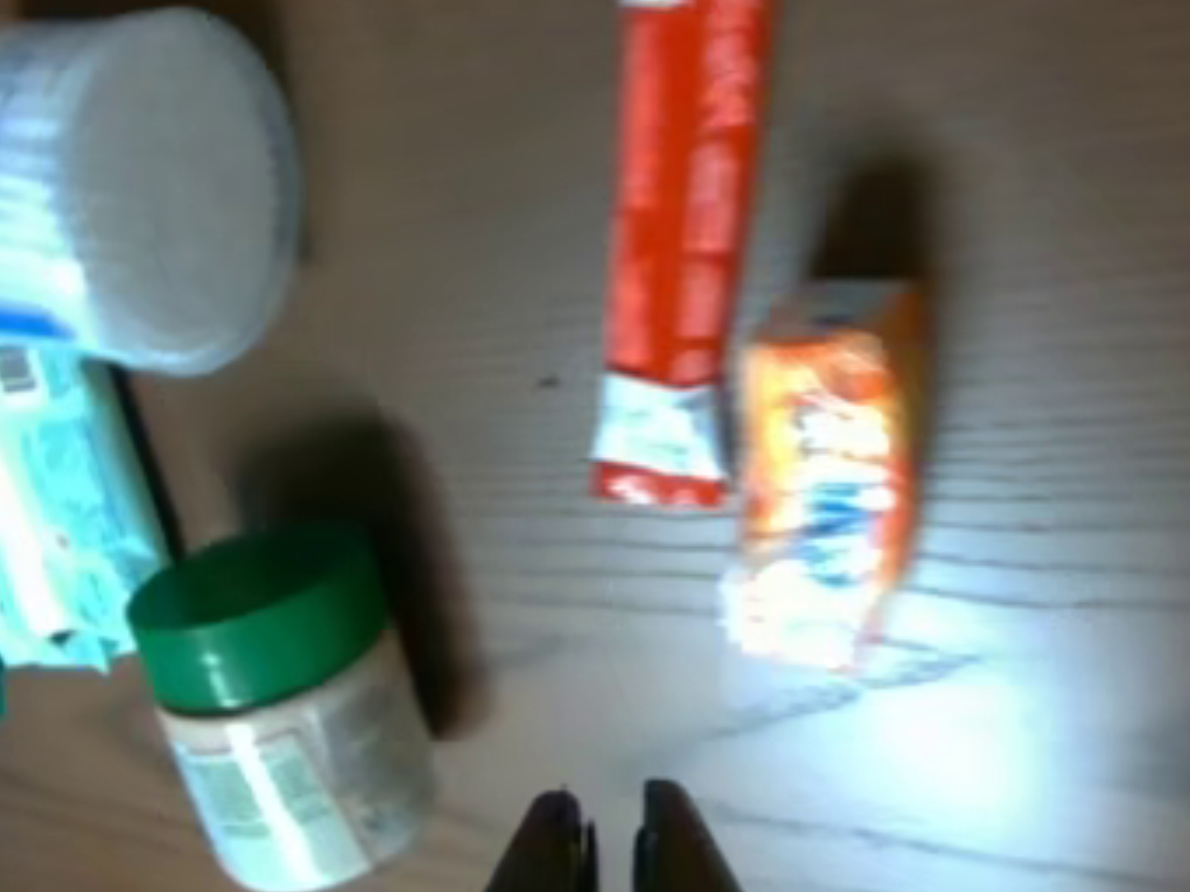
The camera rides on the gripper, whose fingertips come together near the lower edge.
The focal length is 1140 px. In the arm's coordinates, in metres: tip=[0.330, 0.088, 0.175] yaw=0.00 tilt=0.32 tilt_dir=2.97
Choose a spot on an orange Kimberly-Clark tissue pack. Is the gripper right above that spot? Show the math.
Orange Kimberly-Clark tissue pack: at (831, 365)
Where the gripper would land: (819, 403)
Gap right in the image ≈ 0.002 m
Gap up in the image ≈ 0.007 m
Image right, in the arm's axes = (cos(yaw), sin(yaw)) = (cos(0.00), sin(0.00)) = (1.000, 0.000)
Image up, in the arm's axes = (-sin(yaw), cos(yaw)) = (0.000, 1.000)
Move = gap right × image right + gap up × image up = 0.002 × (1.000, 0.000) + 0.007 × (0.000, 1.000) = (0.002, 0.007) m
Goal = tip + move = (0.330, 0.088) + (0.002, 0.007) = (0.332, 0.095) m
Distance to move = √(0.002² + 0.007²) = 0.007 m
Lined up (within 0.02 m)? 0.007 < 0.02, so yes
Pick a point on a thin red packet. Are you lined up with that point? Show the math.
Thin red packet: at (677, 50)
Where the gripper would land: (819, 403)
Gap right in the image ≈ -0.040 m
Gap up in the image ≈ 0.062 m
Image right, in the arm's axes = (cos(yaw), sin(yaw)) = (cos(0.00), sin(0.00)) = (1.000, 0.000)
Image up, in the arm's axes = (-sin(yaw), cos(yaw)) = (0.000, 1.000)
Move = gap right × image right + gap up × image up = -0.040 × (1.000, 0.000) + 0.062 × (0.000, 1.000) = (-0.040, 0.062) m
Goal = tip + move = (0.330, 0.088) + (-0.040, 0.062) = (0.290, 0.150) m
Distance to move = √((-0.040)² + 0.062²) = 0.074 m
Lined up (within 0.02 m)? 0.074 ≥ 0.02, so no
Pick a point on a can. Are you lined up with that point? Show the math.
Can: at (47, 183)
Where the gripper would land: (819, 403)
Gap right in the image ≈ -0.152 m
Gap up in the image ≈ 0.038 m
Image right, in the arm's axes = (cos(yaw), sin(yaw)) = (cos(0.00), sin(0.00)) = (1.000, 0.000)
Image up, in the arm's axes = (-sin(yaw), cos(yaw)) = (0.000, 1.000)
Move = gap right × image right + gap up × image up = -0.152 × (1.000, 0.000) + 0.038 × (0.000, 1.000) = (-0.152, 0.038) m
Goal = tip + move = (0.330, 0.088) + (-0.152, 0.038) = (0.178, 0.126) m
Distance to move = √((-0.152)² + 0.038²) = 0.157 m
Lined up (within 0.02 m)? 0.157 ≥ 0.02, so no
